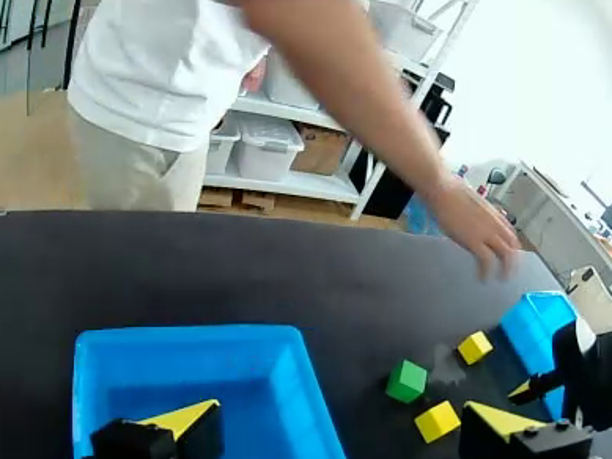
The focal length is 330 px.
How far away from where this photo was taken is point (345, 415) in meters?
0.269

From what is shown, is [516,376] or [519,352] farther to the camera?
[519,352]

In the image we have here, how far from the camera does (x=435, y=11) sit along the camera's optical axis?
1456mm

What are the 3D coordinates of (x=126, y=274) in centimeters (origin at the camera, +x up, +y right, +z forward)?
(-3.9, -18.9, 30.9)

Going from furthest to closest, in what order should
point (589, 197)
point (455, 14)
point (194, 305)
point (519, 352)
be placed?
point (589, 197), point (455, 14), point (519, 352), point (194, 305)

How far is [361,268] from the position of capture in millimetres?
449

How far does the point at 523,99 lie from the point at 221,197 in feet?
8.113

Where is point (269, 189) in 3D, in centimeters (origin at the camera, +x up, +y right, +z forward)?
(20.1, -18.0, 163.3)

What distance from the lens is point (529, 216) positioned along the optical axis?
9.117 feet

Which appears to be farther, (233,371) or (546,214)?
(546,214)

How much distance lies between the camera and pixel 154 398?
0.741ft

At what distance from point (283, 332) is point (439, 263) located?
1.248 feet

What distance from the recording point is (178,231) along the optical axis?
38.3cm

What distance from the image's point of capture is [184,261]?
0.351m

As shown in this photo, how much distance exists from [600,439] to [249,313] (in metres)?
0.626

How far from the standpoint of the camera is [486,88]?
212.9cm

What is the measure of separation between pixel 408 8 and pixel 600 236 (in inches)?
80.57

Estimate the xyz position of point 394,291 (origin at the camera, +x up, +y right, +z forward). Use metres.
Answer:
(-0.083, 0.120, 0.434)

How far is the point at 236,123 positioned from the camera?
1.503 meters

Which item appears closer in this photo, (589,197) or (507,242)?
(507,242)

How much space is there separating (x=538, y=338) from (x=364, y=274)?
0.295 meters

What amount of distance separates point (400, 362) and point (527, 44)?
2.778 meters

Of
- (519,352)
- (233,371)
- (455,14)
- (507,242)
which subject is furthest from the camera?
(455,14)
